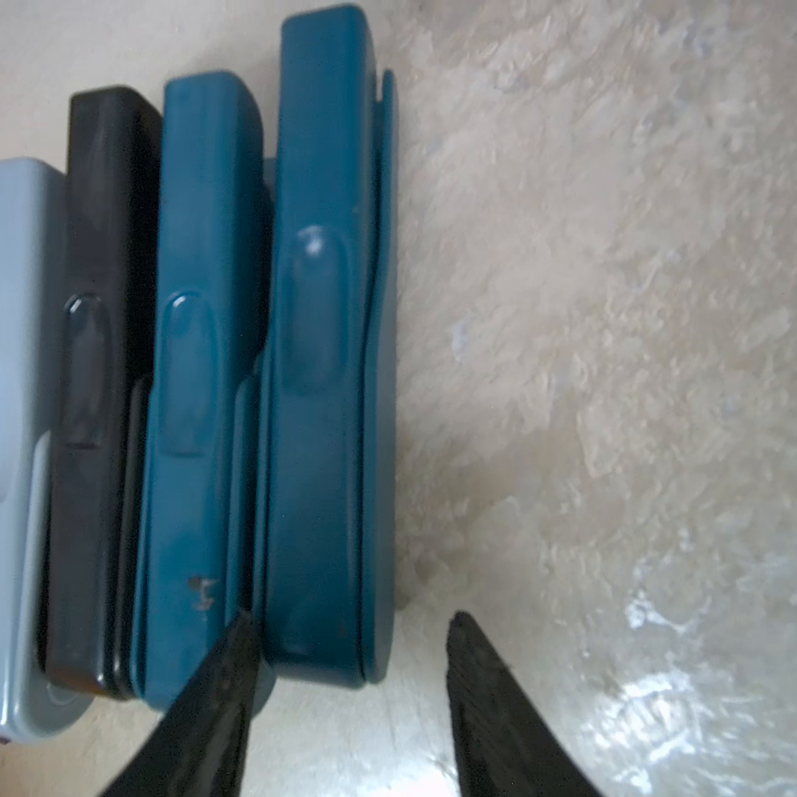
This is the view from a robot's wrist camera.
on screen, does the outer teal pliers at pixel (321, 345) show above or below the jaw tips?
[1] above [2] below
1
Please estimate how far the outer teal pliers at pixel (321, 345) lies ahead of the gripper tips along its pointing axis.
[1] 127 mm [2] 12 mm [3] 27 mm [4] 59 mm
3
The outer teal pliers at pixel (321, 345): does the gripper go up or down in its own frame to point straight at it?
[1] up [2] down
1
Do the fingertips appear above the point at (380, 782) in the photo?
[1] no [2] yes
2
